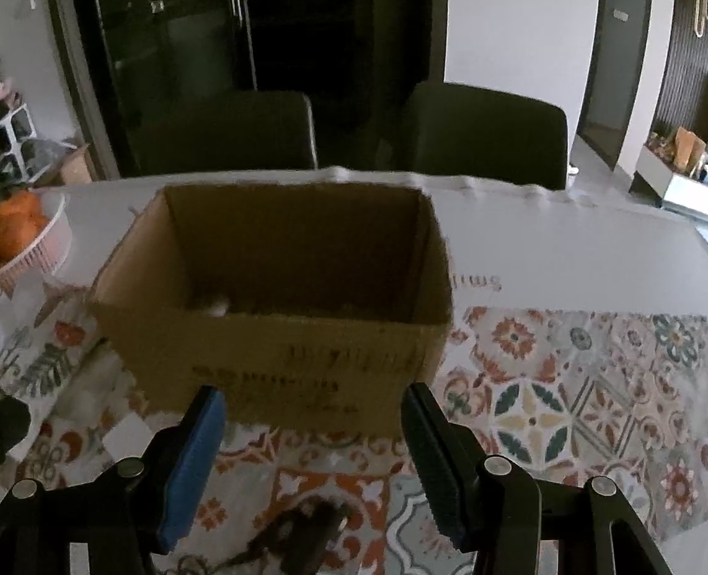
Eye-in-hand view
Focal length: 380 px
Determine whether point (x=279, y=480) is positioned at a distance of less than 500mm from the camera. yes
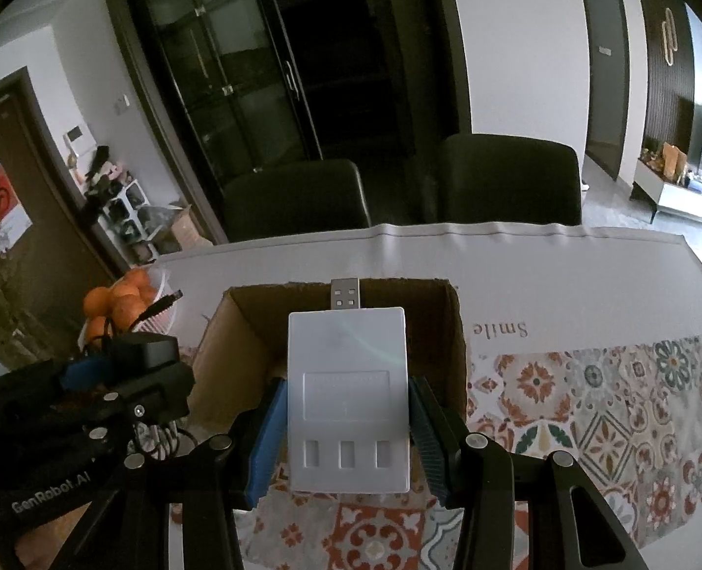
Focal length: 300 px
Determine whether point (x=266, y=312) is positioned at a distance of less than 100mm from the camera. no
